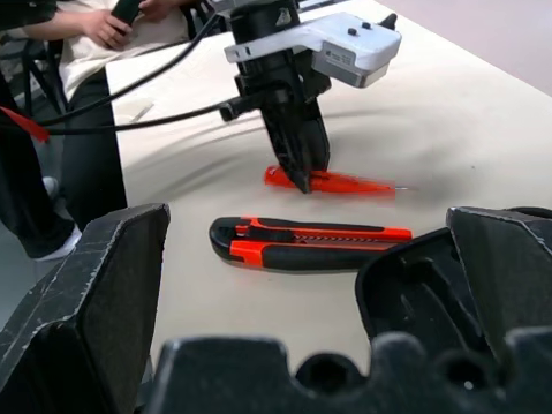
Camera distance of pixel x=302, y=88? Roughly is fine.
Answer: around 30 cm
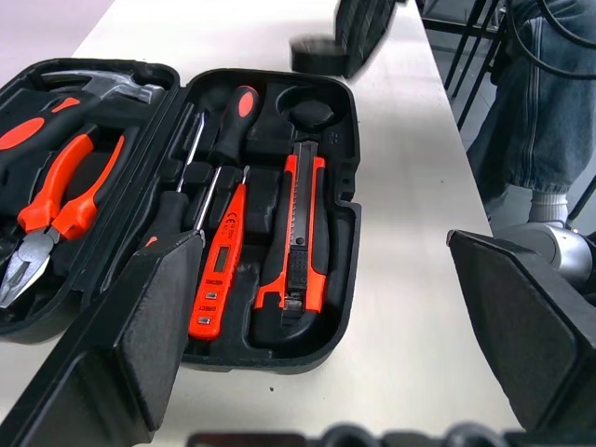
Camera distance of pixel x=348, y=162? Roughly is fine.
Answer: around 25 cm
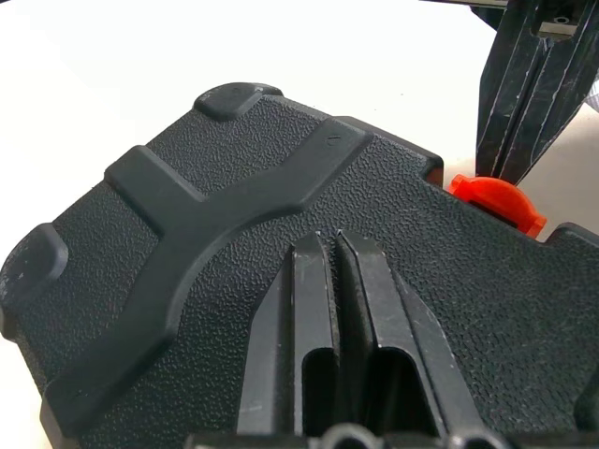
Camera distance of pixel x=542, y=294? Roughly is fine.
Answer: around 10 cm
